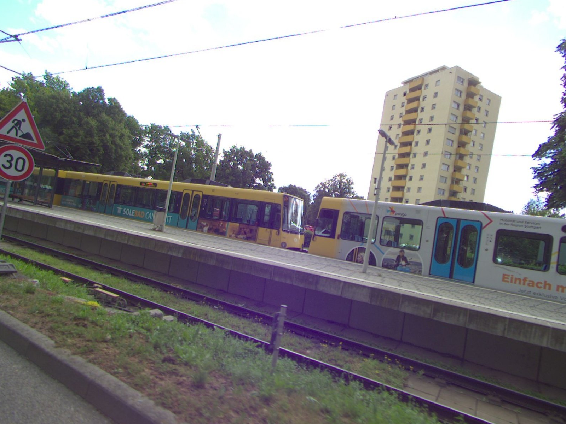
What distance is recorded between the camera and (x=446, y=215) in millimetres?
12284

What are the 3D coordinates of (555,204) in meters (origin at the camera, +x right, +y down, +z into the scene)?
(14.19, -0.38, 17.80)

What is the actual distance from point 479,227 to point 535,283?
2.29 meters

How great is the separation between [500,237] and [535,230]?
38.2 inches

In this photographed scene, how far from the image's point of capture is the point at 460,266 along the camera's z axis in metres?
11.8

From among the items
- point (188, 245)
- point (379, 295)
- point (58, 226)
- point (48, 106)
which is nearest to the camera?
point (379, 295)

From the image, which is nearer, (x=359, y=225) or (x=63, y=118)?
(x=359, y=225)

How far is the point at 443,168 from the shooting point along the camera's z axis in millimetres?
78769

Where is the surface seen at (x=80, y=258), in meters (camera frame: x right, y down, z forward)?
(-6.29, 1.40, 11.00)

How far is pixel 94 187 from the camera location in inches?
1045

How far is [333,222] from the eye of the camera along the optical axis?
14.7 meters

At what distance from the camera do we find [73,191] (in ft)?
82.1

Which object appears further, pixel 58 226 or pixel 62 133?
pixel 62 133

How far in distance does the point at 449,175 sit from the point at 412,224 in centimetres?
7216

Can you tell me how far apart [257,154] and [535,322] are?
67.5 m

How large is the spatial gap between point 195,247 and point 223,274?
109 cm

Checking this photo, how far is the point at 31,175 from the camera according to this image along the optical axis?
20.6 feet

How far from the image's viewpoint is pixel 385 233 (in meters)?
14.3

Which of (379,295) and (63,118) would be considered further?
(63,118)

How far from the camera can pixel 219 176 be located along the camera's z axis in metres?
72.1

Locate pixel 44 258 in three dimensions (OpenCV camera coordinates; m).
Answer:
(-7.27, 1.37, 10.79)

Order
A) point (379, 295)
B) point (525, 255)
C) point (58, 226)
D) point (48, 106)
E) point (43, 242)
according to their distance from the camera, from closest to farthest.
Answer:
1. point (379, 295)
2. point (525, 255)
3. point (58, 226)
4. point (43, 242)
5. point (48, 106)

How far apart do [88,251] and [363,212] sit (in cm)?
1062
